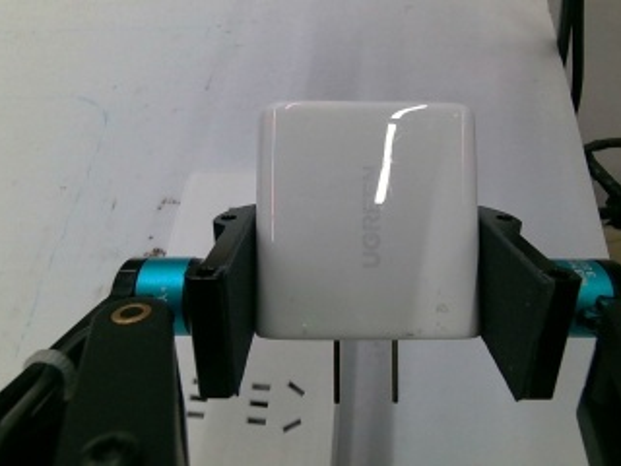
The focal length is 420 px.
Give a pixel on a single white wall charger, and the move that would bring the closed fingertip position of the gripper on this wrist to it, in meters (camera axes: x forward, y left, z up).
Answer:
(365, 233), offset (-0.033, 0.003, 0.002)

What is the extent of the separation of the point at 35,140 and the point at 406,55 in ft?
0.845

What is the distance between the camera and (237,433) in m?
0.164

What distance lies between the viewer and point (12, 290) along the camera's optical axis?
9.33 inches

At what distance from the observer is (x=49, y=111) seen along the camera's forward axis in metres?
0.298

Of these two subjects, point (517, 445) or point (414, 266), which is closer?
point (414, 266)

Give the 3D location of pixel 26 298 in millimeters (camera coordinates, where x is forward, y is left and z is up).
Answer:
(234, 155, -36)

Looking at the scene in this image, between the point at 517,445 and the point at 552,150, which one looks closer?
the point at 517,445

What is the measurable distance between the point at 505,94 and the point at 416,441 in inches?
8.34

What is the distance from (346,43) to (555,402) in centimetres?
25.4

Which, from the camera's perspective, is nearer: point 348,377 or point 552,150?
point 348,377

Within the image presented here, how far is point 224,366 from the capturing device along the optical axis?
0.237ft

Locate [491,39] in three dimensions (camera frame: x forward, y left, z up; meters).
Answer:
(0.285, -0.126, 0.133)

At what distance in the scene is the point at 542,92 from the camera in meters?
0.261

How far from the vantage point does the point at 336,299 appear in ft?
0.261

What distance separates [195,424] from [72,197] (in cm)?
16.9

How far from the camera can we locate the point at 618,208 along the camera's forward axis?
82.2cm

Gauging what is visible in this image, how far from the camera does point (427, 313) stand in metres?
0.079
